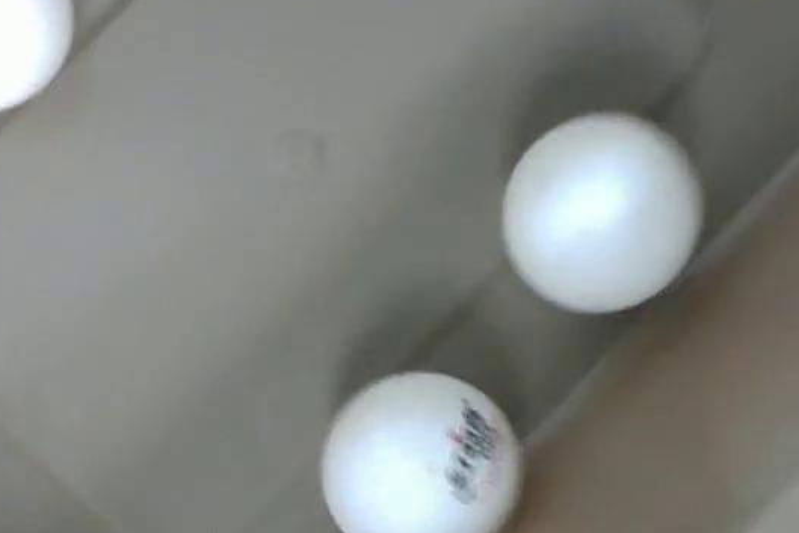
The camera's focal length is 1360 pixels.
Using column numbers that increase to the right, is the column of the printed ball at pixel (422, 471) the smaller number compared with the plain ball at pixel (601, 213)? Yes.
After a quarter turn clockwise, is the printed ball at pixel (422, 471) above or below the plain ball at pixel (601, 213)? Above.
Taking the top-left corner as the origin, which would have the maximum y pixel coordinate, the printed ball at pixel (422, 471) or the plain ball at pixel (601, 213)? The printed ball.
